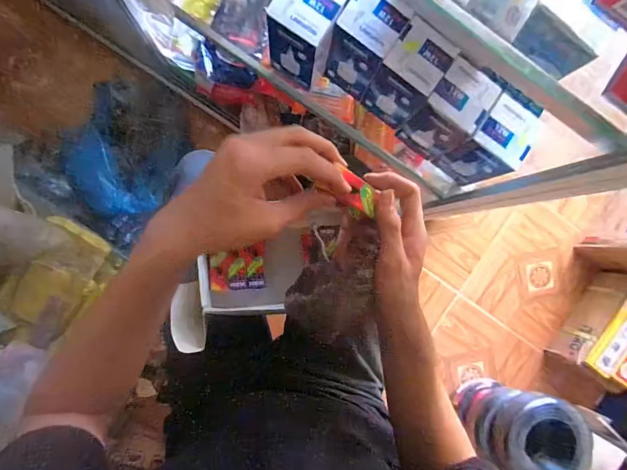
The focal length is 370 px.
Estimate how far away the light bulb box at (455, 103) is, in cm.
61.8
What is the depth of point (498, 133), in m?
0.581
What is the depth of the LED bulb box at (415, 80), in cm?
60.5
